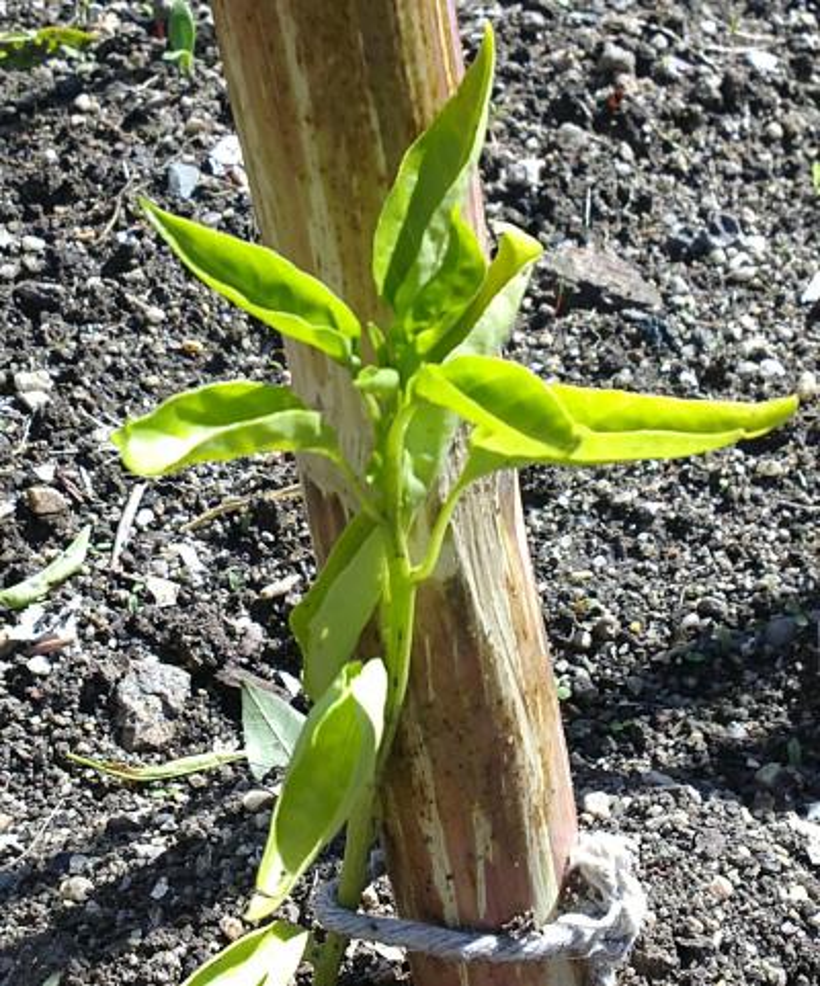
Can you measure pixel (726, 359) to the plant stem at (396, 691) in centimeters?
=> 40.0
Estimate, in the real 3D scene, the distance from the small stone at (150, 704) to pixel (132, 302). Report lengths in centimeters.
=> 19.0
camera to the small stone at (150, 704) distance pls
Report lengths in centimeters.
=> 87.6
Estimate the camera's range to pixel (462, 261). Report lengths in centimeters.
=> 62.2
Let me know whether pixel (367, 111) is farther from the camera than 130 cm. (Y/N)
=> N
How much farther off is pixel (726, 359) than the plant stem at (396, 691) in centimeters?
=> 37.4
